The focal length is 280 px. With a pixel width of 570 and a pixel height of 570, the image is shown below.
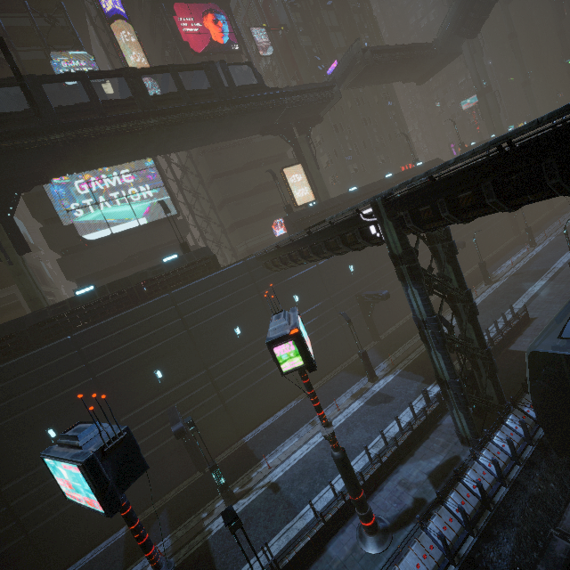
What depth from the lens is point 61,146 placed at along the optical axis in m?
18.4

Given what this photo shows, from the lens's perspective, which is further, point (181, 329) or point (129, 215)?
point (129, 215)

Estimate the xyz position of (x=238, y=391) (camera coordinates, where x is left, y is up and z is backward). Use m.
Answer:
(3.47, -7.89, -21.14)

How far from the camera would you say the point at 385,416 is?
56.4 ft

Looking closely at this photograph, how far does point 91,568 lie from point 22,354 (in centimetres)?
1224

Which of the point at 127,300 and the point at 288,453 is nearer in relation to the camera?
the point at 288,453

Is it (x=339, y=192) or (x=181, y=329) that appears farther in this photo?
(x=339, y=192)

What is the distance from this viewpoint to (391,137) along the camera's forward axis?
45438 millimetres

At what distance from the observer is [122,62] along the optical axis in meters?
29.4

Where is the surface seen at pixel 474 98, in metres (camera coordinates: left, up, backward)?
(-38.04, 37.50, -57.28)

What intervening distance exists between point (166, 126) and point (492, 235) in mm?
40912

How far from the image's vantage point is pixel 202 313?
2038cm

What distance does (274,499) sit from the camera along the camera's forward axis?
14.8 m

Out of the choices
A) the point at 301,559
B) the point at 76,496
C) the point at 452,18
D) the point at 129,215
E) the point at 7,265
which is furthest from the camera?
the point at 452,18

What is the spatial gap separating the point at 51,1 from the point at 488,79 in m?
58.5

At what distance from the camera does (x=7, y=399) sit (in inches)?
614

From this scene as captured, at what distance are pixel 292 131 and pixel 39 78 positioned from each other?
19.9 meters

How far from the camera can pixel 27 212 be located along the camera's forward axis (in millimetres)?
61438

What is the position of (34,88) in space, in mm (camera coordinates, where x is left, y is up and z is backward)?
(15285, 11972, -17375)

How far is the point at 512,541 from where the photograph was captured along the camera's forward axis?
9.91m

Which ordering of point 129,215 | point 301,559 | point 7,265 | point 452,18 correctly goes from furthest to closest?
point 452,18
point 129,215
point 7,265
point 301,559

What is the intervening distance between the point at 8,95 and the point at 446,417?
39.8 m

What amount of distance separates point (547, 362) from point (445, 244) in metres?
5.66
